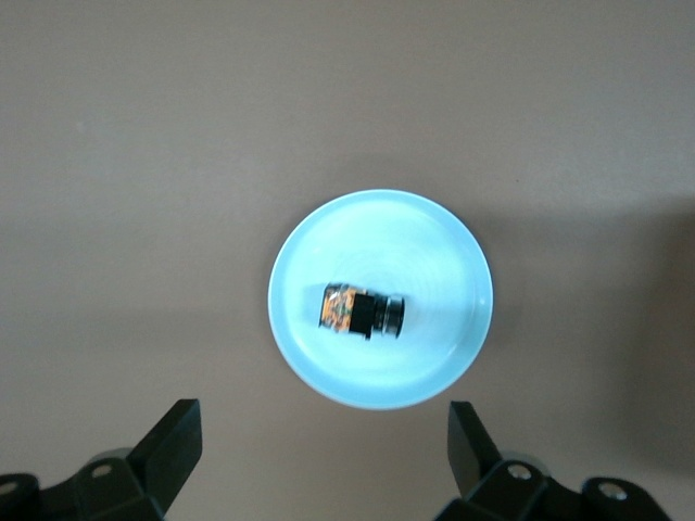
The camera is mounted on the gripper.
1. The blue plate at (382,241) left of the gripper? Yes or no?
no
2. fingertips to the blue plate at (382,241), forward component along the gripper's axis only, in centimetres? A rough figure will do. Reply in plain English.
The approach depth from the fingertips to the blue plate at (382,241) is about 20 centimetres.
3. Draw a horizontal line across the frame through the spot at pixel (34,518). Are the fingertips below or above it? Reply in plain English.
The fingertips appear above the spot at pixel (34,518) in the frame.
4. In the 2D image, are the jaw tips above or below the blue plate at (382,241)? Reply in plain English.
In the 2D image, the jaw tips are below the blue plate at (382,241).
